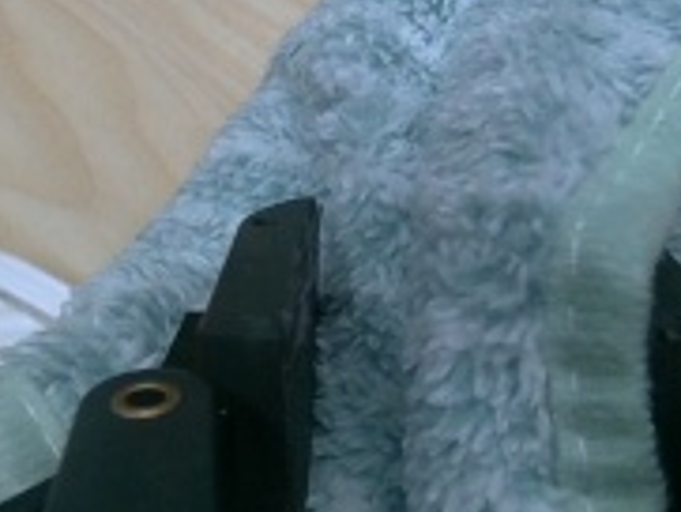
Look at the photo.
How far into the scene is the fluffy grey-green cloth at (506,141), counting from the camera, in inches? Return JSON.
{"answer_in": 3.0}
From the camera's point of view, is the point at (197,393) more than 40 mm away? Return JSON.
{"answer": true}
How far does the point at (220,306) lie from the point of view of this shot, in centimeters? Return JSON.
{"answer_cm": 7.5}
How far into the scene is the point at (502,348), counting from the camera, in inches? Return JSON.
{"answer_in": 2.8}
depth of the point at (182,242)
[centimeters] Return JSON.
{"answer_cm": 10.7}
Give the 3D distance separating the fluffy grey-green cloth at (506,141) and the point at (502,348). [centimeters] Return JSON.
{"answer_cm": 1.9}
